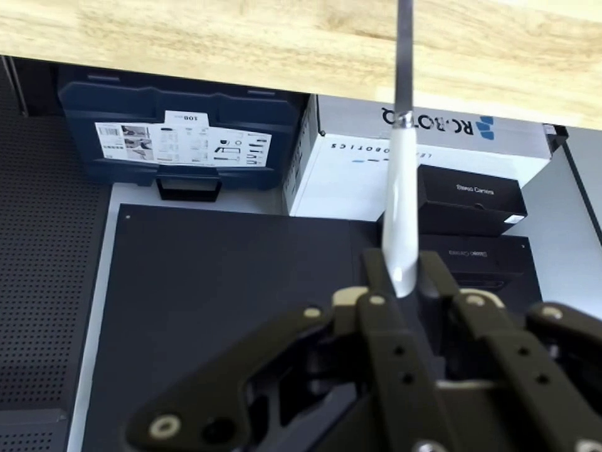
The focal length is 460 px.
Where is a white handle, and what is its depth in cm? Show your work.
Pixel: (399, 236)
Edges: (400, 129), (400, 297)
Size in the image = 297 − 129 = 168 px
Real size ≈ 5.8 cm
Distance from the camera = focal length × real size / size in the image = 460 × 5.8 / 168 = 15.9 cm
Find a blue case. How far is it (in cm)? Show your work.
Pixel: (104, 96)
Edges: (67, 121), (293, 148)
Size in the image = √((293 − 67)² + (148 − 121)²) = 228 px
Real size ≈ 37.4 cm
Distance from the camera = focal length × real size / size in the image = 460 × 37.4 / 228 = 75.5 cm
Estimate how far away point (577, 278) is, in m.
1.104
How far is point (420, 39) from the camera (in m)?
0.393
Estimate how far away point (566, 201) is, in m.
1.215
